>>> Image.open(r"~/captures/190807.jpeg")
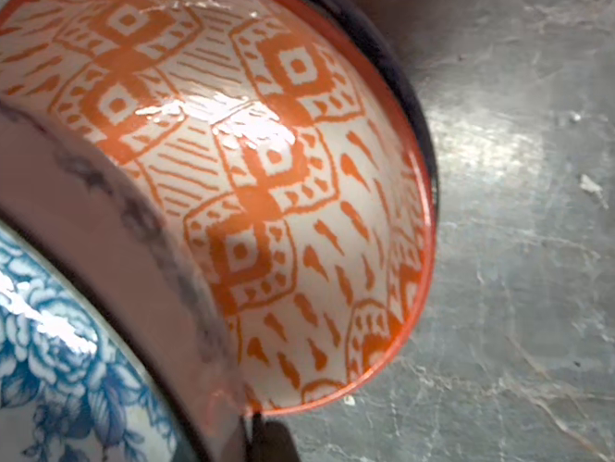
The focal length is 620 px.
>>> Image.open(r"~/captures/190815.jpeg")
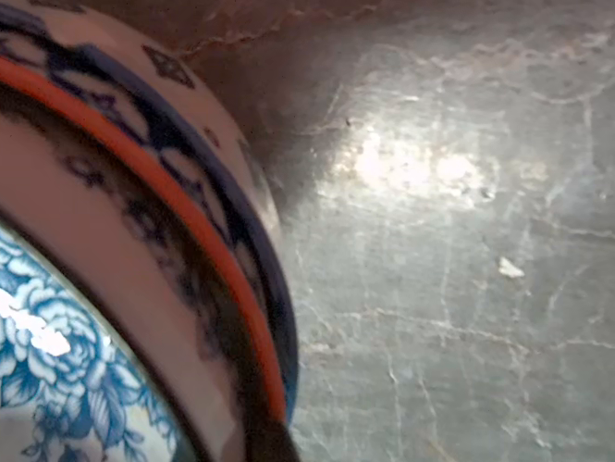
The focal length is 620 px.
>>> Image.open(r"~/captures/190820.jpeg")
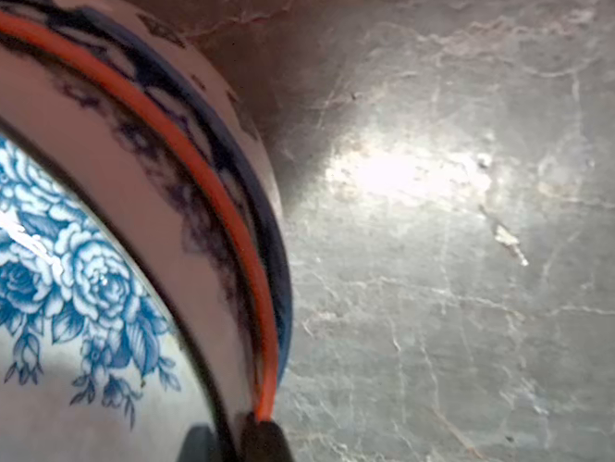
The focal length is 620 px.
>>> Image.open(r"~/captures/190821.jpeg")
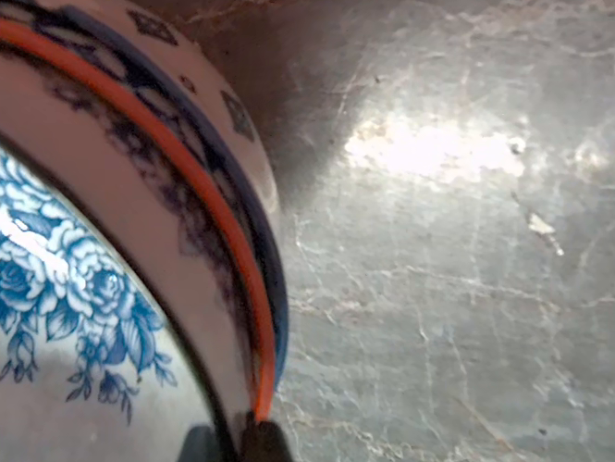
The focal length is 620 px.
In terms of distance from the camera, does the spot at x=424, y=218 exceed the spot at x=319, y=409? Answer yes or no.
no
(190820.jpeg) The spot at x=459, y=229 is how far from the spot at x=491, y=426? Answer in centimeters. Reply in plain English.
The Euclidean distance from the spot at x=491, y=426 to the spot at x=459, y=229 measures 6.4 cm.
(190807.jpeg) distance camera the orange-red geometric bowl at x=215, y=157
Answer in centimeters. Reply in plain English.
The orange-red geometric bowl at x=215, y=157 appears at a camera distance of 19.2 cm.
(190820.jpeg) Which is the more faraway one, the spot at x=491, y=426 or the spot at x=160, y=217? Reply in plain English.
Of the two, the spot at x=491, y=426 and the spot at x=160, y=217, the farther is the spot at x=491, y=426.
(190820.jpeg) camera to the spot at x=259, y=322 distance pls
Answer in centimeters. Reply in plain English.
The camera's distance to the spot at x=259, y=322 comes out to 10.2 cm.
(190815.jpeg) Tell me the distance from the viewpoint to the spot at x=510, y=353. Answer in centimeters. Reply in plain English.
Along the camera's viewing axis, the spot at x=510, y=353 is 17.7 cm out.
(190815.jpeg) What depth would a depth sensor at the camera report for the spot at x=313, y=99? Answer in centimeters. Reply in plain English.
The spot at x=313, y=99 is at a depth of 14.6 cm.
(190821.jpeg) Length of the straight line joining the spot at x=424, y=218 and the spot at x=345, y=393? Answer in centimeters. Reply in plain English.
distance from the spot at x=424, y=218 to the spot at x=345, y=393 is roughly 6.9 cm
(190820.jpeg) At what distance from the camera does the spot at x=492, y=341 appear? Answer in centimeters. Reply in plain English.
The spot at x=492, y=341 has a depth from the camera of 19.1 cm.
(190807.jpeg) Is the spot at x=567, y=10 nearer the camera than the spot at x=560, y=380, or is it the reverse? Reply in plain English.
When the spot at x=567, y=10 and the spot at x=560, y=380 are compared by distance to the camera, the closer is the spot at x=567, y=10.
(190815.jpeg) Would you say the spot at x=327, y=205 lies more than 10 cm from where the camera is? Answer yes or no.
yes
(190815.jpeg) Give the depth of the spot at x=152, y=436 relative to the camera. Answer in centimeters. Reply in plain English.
The spot at x=152, y=436 is at a depth of 13.7 cm.
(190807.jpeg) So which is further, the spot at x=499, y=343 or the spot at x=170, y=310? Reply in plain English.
From the camera's viewpoint, the farther of the spot at x=499, y=343 and the spot at x=170, y=310 is the spot at x=499, y=343.
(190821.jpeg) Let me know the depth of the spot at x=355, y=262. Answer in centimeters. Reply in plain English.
From the lens, the spot at x=355, y=262 is about 18.2 cm away.
